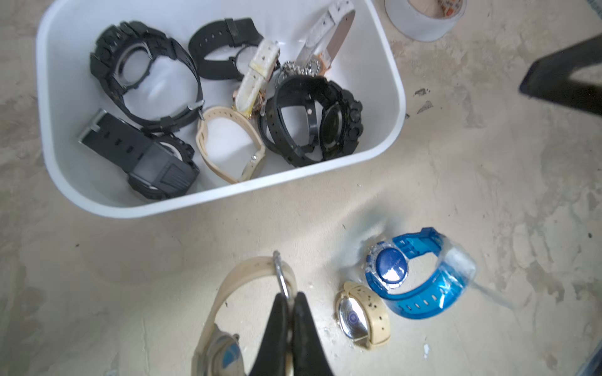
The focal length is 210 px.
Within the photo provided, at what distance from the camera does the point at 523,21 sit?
28.4cm

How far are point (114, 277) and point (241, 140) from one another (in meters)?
0.148

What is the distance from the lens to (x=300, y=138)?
209mm

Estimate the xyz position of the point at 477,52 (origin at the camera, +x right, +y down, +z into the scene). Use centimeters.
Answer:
(23.5, -15.2, 26.3)

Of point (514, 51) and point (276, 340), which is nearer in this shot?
point (276, 340)

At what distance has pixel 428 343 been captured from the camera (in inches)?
7.50

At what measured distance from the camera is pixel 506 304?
207mm

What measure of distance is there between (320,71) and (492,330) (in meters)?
0.288

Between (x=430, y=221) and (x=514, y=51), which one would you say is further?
(x=514, y=51)

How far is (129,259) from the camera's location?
173 millimetres

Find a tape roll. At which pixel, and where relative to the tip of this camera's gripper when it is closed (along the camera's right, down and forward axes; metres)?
(424, 19), offset (0.152, -0.224, 0.144)

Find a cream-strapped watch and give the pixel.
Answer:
[242, 267]

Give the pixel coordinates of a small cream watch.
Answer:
(361, 315)

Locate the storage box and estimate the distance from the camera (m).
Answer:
(224, 145), 0.198 m

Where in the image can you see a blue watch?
(420, 279)

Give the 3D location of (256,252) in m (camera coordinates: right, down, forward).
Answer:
(-0.030, 0.058, 0.186)

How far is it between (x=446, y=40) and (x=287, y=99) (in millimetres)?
230

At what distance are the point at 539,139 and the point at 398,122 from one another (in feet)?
0.776

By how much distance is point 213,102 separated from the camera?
205 mm

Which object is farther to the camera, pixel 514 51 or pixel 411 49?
pixel 514 51

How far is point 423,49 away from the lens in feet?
0.828

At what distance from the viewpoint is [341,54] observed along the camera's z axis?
8.49 inches
